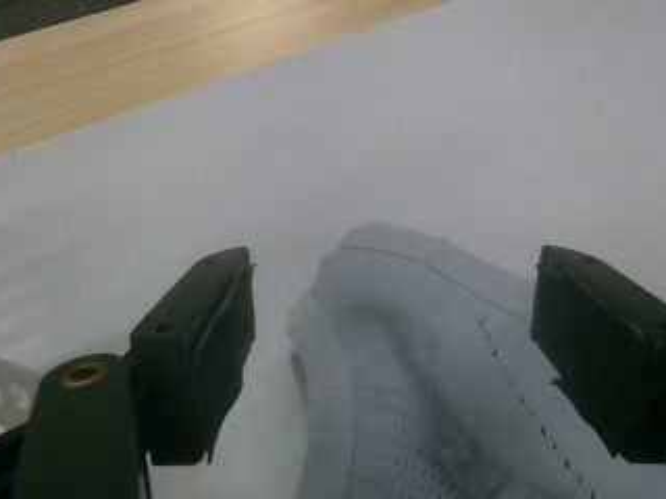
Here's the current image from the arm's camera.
[request] If I drew a straight line from point (652, 306) to point (3, 177), how long would it be?
1. 10 inches 2. 2 inches 3. 5 inches
[reply] 1. 10 inches
[request] What's the z-distance of point (192, 188) from the camera?
1. 9 inches 2. 4 inches 3. 18 inches
[reply] 1. 9 inches
[request] Depth to point (142, 61), please.
1. 11 inches 2. 5 inches 3. 50 inches 4. 23 inches
[reply] 1. 11 inches
[request] camera distance: point (652, 306) less than point (446, 102)?
1. No 2. Yes
[reply] 2. Yes
[request] camera to point (1, 167) distance pls
1. 17 inches 2. 9 inches
[reply] 2. 9 inches
[request] Give the depth of point (3, 177) relative to the camera.
1. 6 inches 2. 4 inches 3. 9 inches
[reply] 3. 9 inches
[request] Find the depth of point (267, 308).
1. 16 inches 2. 8 inches
[reply] 2. 8 inches
